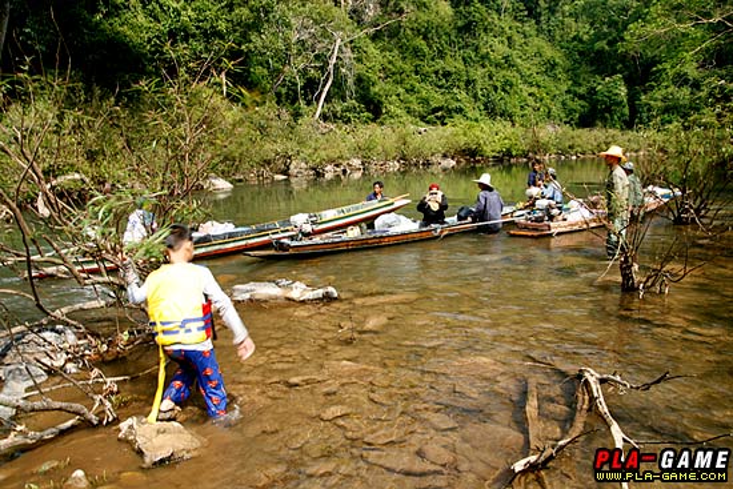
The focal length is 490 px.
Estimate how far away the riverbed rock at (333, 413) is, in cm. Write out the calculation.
Opposite edges: (319, 418), (348, 407)
Real span: about 28.4 cm
Span in the image = sqrt((348 - 319)^2 + (418 - 407)^2) = 31 px
Depth = focal length * real span / span in the image = 490 * 28.4 / 31 = 448.9 cm
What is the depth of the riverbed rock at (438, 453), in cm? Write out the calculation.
Opposite edges: (421, 446), (453, 464)
Real span: about 28.9 cm
Span in the image = sqrt((453 - 421)^2 + (464 - 446)^2) = 37 px
Depth = focal length * real span / span in the image = 490 * 28.9 / 37 = 382.7 cm
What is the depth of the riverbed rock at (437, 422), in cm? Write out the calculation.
Opposite edges: (422, 418), (456, 422)
Real span: about 30.6 cm
Span in the image = sqrt((456 - 422)^2 + (422 - 418)^2) = 34 px
Depth = focal length * real span / span in the image = 490 * 30.6 / 34 = 441.0 cm
